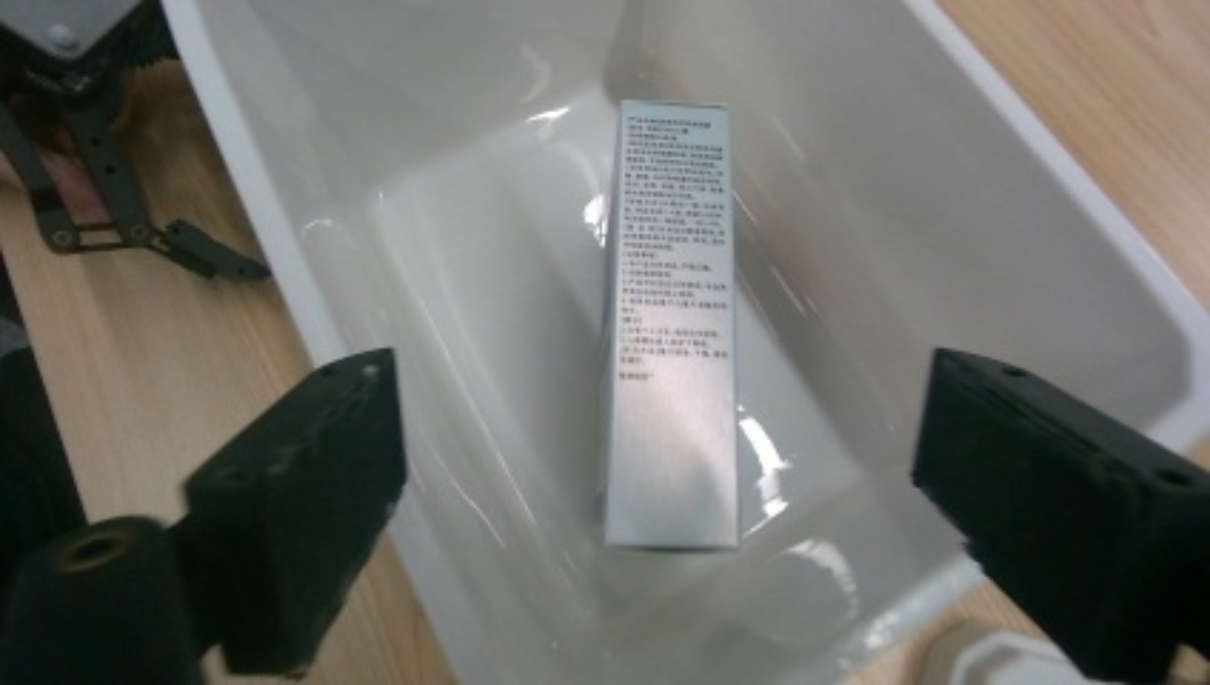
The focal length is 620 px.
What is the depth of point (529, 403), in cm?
26.1
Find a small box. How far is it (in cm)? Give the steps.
Location: (672, 321)
Endpoints: (612, 325), (734, 325)
Size in pixels = 734 − 612 = 122 px
Actual size ≈ 3.3 cm
Depth = focal length × actual size ÷ size in pixels = 620 × 3.3 ÷ 122 = 16.8 cm
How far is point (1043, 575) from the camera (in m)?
0.072
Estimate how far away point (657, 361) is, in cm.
16.3
